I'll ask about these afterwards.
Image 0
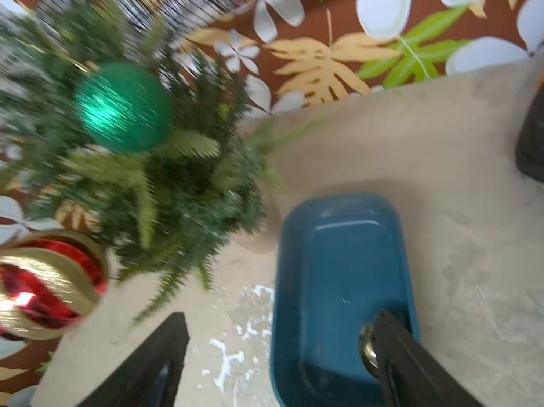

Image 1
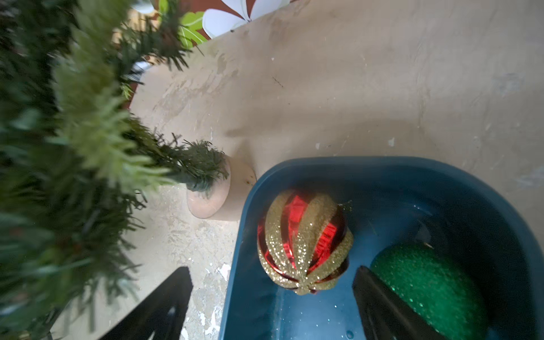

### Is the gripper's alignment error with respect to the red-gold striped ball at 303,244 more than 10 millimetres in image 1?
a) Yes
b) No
a)

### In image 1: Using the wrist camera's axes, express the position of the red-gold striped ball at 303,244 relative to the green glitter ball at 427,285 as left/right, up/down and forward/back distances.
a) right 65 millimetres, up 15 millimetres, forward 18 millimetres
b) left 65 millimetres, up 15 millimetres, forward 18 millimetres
b)

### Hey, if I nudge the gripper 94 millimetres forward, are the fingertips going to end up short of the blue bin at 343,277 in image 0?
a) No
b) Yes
b)

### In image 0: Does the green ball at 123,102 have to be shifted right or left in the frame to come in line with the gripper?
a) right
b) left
a)

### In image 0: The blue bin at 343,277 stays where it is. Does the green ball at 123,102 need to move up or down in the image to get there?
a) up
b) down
b)

